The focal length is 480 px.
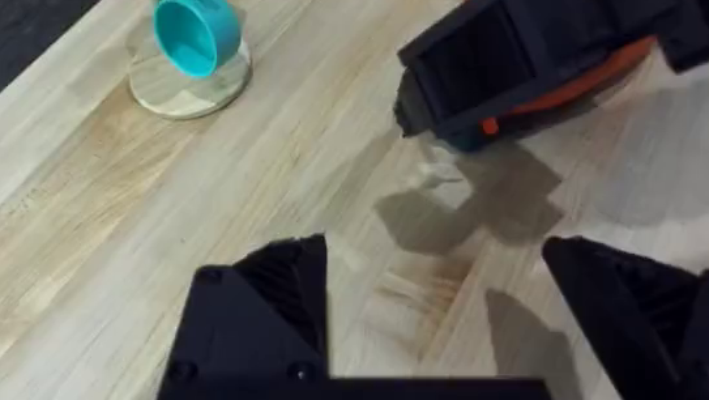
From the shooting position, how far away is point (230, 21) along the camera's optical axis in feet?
1.054

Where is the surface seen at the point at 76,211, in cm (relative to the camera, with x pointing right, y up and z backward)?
(-20.6, -0.8, -34.1)

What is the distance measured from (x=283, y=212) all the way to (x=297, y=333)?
19.2cm

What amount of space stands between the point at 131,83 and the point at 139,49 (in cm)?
4.3

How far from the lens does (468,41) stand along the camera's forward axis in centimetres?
19.0

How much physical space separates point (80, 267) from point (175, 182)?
88 mm

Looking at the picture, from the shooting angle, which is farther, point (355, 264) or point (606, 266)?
point (355, 264)

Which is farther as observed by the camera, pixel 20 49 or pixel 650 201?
pixel 20 49

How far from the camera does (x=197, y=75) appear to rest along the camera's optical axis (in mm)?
339

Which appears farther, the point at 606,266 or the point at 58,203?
the point at 58,203

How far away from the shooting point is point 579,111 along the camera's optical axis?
36.5cm

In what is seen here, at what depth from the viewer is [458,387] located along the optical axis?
0.120 metres

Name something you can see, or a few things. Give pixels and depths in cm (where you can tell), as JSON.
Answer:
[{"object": "teal cup", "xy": [196, 30]}, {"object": "round wooden coaster", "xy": [180, 92], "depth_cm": 37.6}]

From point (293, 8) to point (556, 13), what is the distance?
0.975 ft

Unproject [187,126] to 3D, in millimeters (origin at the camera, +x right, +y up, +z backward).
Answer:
(-133, 58, -372)

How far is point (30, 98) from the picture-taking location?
38.9cm

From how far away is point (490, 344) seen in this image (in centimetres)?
29.2

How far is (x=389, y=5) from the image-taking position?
16.56 inches
